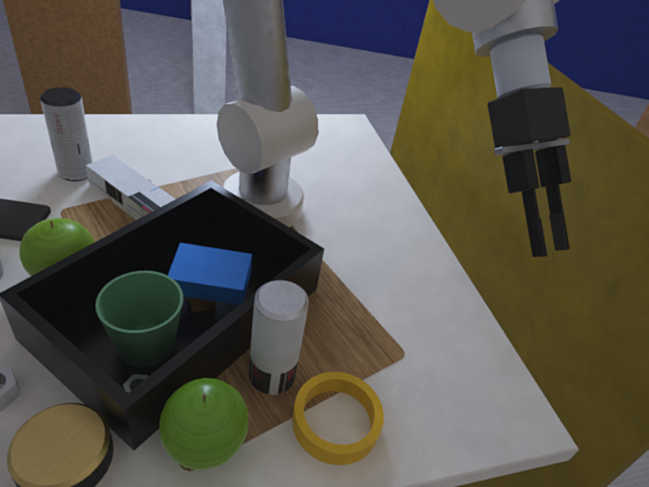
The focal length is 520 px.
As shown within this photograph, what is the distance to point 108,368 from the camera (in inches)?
22.39

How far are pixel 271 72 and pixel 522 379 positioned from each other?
0.49 metres

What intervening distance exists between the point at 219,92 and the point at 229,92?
42.4 cm

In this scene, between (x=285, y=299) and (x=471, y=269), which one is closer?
(x=285, y=299)

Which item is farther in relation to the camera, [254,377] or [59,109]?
[59,109]

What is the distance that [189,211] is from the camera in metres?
0.71

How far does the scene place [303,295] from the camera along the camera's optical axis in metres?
0.51

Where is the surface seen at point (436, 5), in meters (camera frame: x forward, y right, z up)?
(0.497, 0.108, 0.228)

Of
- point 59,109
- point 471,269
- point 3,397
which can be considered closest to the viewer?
point 3,397

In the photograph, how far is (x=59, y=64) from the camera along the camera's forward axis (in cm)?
197.4

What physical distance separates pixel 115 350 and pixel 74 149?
1.128ft

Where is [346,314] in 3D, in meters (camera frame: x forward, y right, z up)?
(0.680, 0.029, -0.093)

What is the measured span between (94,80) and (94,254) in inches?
67.40

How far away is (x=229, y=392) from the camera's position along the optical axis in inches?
19.38

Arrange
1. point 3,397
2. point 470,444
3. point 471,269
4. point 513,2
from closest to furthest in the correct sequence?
point 513,2 < point 3,397 < point 470,444 < point 471,269

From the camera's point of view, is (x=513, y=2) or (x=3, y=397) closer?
(x=513, y=2)

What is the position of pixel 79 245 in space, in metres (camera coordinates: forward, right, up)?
(0.618, -0.291, -0.002)

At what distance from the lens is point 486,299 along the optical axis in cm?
88.5

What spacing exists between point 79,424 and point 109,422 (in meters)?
0.03

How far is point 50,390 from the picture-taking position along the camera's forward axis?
0.54 meters

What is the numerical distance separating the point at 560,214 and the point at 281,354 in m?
0.31

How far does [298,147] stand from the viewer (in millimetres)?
726

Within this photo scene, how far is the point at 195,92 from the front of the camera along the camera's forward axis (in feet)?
7.70
